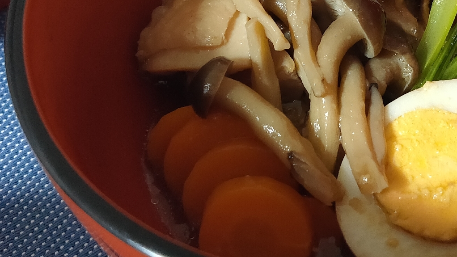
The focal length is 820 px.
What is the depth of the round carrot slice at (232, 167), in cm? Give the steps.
Endpoints: (183, 209), (286, 167)
Physical size ≈ 2.2 cm
Size in the image = sqrt((286 - 183)^2 + (209 - 167)^2) = 111 px
Distance = focal length * physical size / size in the image = 820 * 2.2 / 111 = 16.3 cm
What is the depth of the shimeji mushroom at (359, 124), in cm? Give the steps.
Endpoints: (345, 55), (374, 192)
Physical size ≈ 2.8 cm
Size in the image = sqrt((374 - 345)^2 + (192 - 55)^2) = 140 px
Distance = focal length * physical size / size in the image = 820 * 2.8 / 140 = 16.4 cm
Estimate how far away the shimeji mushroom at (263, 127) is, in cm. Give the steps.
Endpoints: (198, 72), (332, 201)
Physical size ≈ 3.8 cm
Size in the image = sqrt((332 - 198)^2 + (201 - 72)^2) = 186 px
Distance = focal length * physical size / size in the image = 820 * 3.8 / 186 = 16.8 cm
